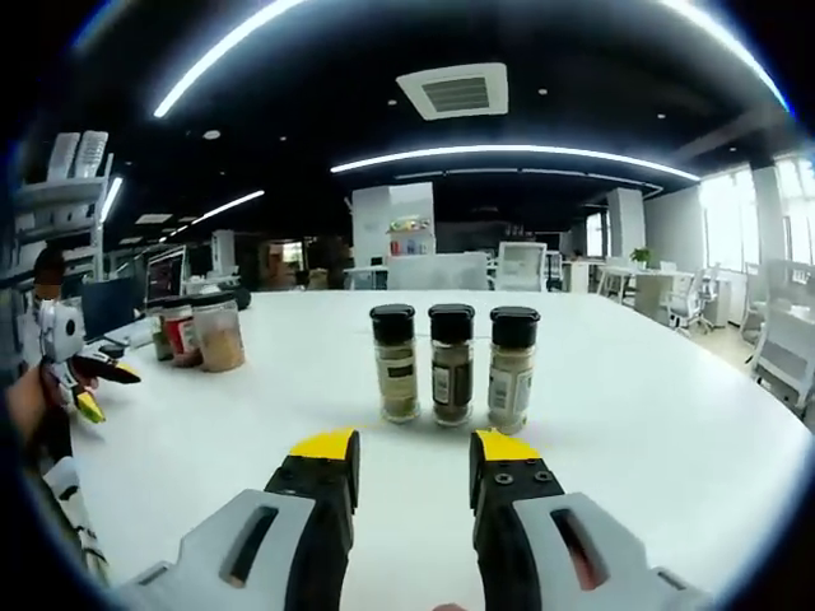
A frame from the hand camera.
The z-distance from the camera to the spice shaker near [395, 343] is 22.4 cm.
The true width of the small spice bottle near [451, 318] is 3.3 cm.
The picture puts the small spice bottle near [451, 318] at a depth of 21.0 cm.
